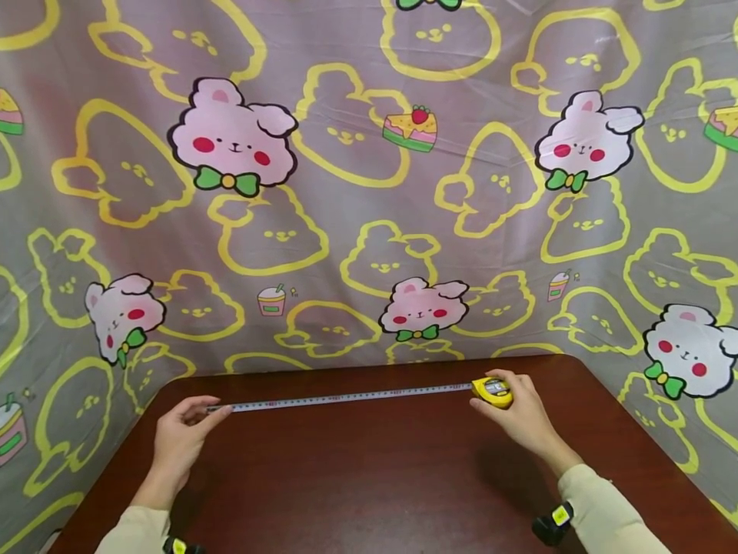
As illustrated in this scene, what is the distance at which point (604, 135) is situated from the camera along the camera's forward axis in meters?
0.648

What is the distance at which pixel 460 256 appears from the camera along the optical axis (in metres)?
0.691

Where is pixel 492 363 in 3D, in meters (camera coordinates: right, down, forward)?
(0.320, 0.247, 0.917)

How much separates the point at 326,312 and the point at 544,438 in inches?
18.59

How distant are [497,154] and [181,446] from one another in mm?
706

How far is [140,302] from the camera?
0.757m

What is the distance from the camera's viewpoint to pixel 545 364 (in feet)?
2.943

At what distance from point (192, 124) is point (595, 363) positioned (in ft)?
3.194

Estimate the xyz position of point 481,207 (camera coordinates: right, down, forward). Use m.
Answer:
(0.206, -0.140, 0.651)

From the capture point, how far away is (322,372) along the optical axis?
895 millimetres

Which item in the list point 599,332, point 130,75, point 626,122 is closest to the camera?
point 130,75

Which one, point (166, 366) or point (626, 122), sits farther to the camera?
point (166, 366)

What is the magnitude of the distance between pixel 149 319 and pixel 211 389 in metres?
0.226

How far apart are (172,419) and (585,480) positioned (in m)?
0.566

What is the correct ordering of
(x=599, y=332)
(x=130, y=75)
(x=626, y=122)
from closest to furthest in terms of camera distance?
(x=130, y=75) → (x=626, y=122) → (x=599, y=332)

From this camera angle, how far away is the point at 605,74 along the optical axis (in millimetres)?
599

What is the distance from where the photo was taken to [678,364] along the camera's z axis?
60.0 cm

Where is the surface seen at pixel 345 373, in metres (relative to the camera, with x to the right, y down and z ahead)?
(-0.055, 0.262, 0.897)

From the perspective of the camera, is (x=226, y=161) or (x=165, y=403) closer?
(x=226, y=161)

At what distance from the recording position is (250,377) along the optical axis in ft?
2.855

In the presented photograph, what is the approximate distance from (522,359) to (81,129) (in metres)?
1.029

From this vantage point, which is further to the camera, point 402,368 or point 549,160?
point 402,368

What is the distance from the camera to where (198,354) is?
0.840m
